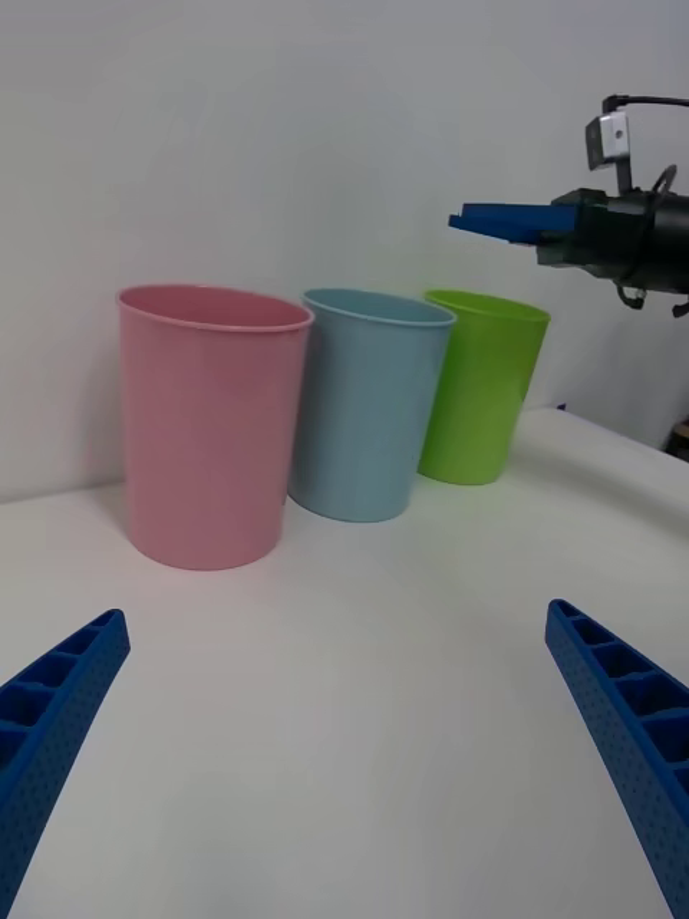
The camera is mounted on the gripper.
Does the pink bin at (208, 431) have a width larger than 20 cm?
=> No
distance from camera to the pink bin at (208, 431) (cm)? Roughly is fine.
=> Looks like 41 cm.
